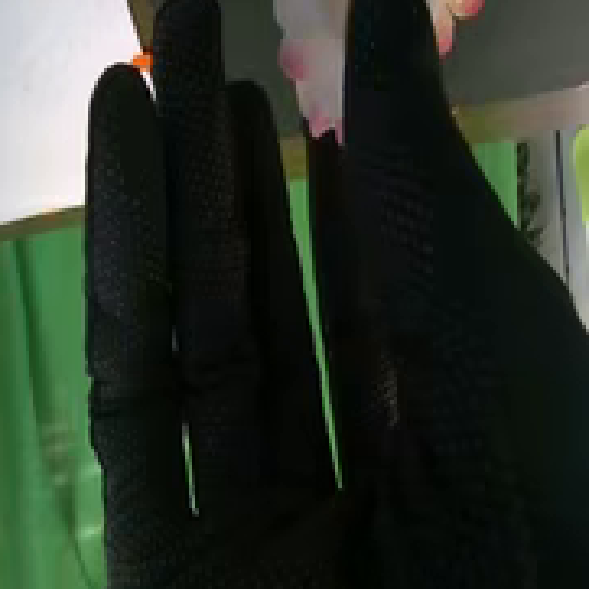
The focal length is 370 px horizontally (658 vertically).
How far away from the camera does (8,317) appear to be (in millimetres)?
1142

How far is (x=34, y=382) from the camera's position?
116.5 cm

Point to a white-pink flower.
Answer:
[307,17]

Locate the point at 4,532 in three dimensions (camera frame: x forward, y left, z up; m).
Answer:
(1.158, 0.953, -0.440)

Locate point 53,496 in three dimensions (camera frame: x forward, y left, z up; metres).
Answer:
(1.185, 0.805, -0.379)

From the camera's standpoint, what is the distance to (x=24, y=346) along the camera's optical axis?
1.156 meters

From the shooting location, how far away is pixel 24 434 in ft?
3.820

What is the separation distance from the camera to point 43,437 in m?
1.176

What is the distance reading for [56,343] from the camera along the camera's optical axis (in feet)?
3.849

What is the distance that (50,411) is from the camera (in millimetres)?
1178

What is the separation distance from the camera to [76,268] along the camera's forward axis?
1.173m
